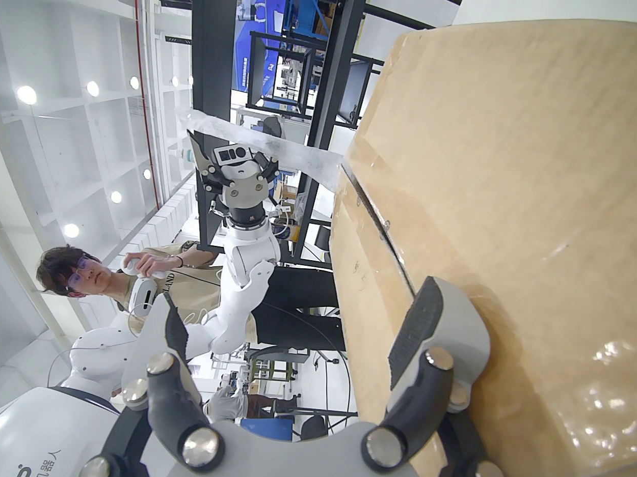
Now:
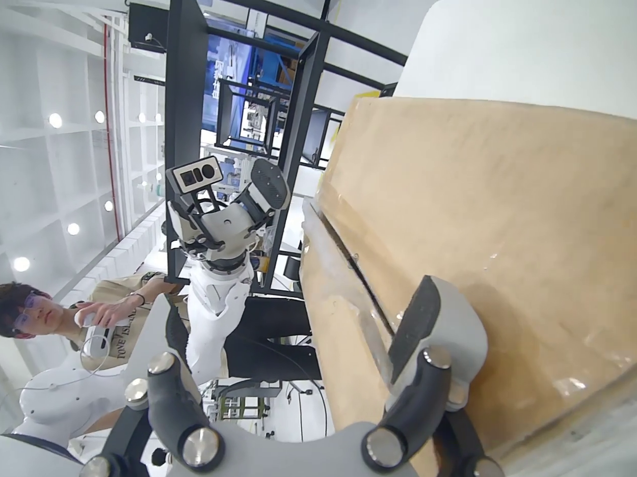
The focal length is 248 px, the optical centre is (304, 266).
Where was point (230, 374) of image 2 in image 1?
[259, 341]
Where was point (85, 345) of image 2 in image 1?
[130, 306]
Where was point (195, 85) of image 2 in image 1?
[224, 40]
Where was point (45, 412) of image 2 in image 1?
[94, 370]
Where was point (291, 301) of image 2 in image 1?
[320, 272]
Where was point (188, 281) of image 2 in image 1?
[222, 249]
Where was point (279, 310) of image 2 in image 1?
[308, 281]
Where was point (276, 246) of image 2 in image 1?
[307, 214]
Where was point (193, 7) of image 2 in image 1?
out of view
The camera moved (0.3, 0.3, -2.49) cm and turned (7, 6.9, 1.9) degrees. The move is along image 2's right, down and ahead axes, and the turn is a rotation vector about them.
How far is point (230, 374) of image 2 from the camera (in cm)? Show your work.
In image 1: (259, 341)
Lens distortion: small
Corrected for the turn = (259, 341) rotated by (-7, -6.9, -1.9) degrees = (228, 381)
Disparity in y = 381 - 374 = 7 px, too small to triangulate
Depth by eye ~ 85.5 cm
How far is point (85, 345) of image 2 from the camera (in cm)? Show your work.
In image 1: (130, 306)
Lens distortion: small
Corrected for the turn = (130, 306) rotated by (-7, -6.9, -1.9) degrees = (77, 351)
Disparity in x = 77 - 85 = -8 px, too small to triangulate
Depth by eye ~ 81.9 cm
